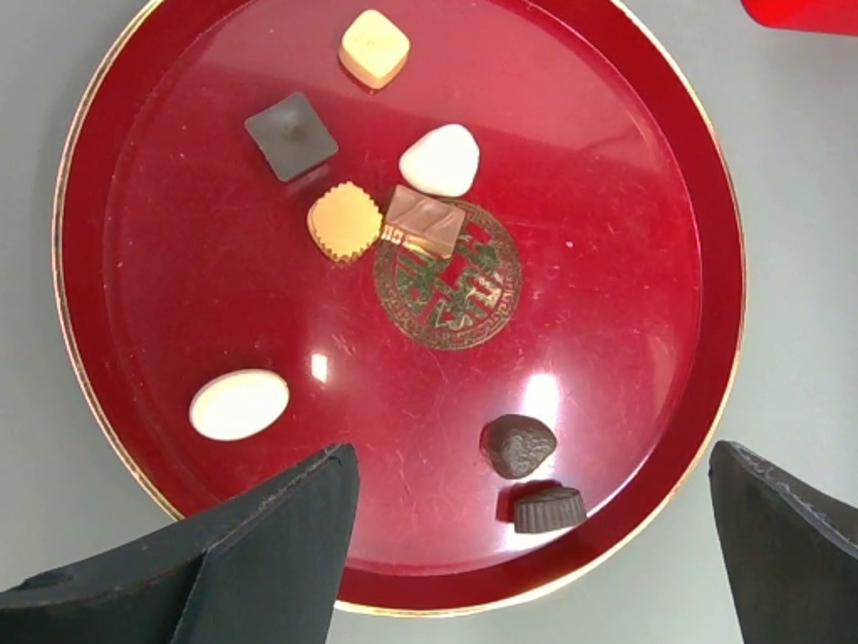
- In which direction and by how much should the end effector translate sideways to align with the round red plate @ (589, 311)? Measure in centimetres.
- 2.8 centimetres to the right, more or less.
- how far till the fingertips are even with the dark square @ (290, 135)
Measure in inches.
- Close to 6.2 inches.
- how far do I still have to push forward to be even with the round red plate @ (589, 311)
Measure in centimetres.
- About 15.7 centimetres.
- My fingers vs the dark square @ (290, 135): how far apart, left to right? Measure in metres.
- Roughly 0.097 metres to the left.
